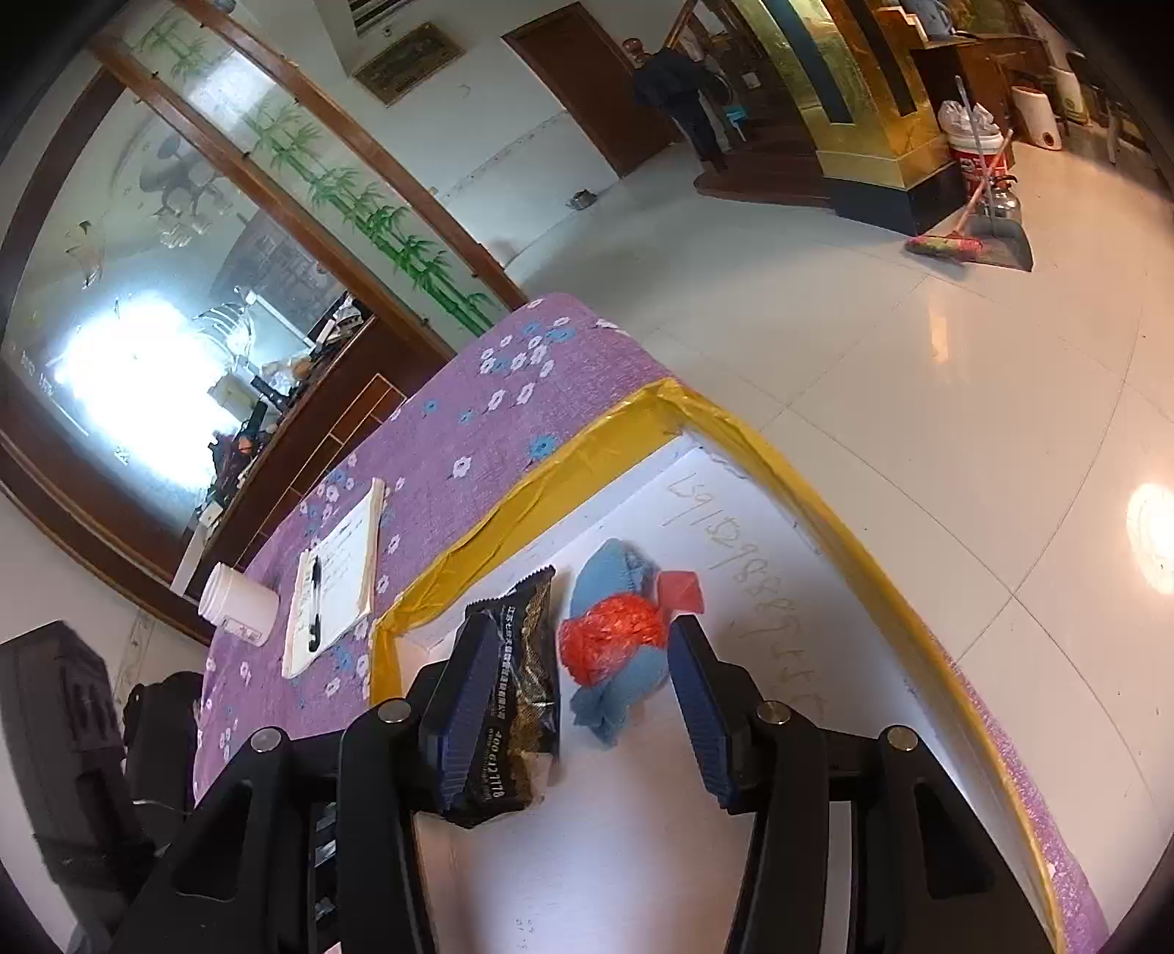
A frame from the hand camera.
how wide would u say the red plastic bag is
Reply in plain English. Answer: The span of the red plastic bag from edge to edge is 2.5 centimeters.
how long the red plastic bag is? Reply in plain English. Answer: The estimated length of the red plastic bag is 4.1 centimeters.
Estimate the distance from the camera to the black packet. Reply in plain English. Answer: The camera depth at the black packet is 16.7 centimeters.
